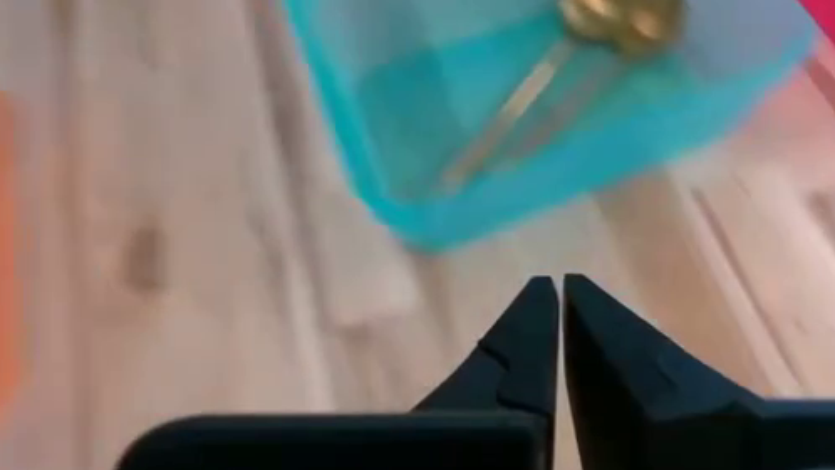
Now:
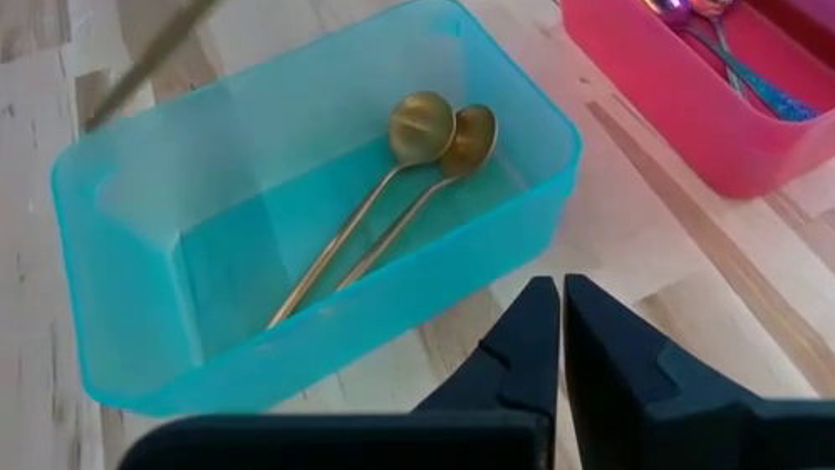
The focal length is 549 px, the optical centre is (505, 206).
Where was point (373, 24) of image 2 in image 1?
out of view
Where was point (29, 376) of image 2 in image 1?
[224, 191]
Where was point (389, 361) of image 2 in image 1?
[567, 220]
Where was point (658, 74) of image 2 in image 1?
out of view
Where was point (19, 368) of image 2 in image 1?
[213, 182]
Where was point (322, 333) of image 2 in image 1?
[545, 176]
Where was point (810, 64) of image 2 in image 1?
out of view
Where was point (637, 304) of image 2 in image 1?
[804, 199]
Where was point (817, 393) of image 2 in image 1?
out of view
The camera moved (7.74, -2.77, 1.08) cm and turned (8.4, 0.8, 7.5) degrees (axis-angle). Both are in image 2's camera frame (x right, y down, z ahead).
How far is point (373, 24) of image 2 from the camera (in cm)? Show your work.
In image 1: out of view, so can't triangulate
Depth ≈ 26.0 cm
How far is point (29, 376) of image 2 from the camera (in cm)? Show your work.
In image 1: (224, 191)
Lens distortion: small
Corrected for the turn = (224, 191) rotated by (-8.4, -0.8, -7.5) degrees = (217, 310)
Parallax in x = 217 − 29 = 188 px
Pixels from centre = 217 − 505 = -288 px
Depth = (focal length × move right − pixels from centre × move ahead) / parallax = (549 × 7.74 − (-288) × 1.08) / 188 = (4249.26 − (-311.04)) / 188 = 4560.3 / 188 = 24.3 cm
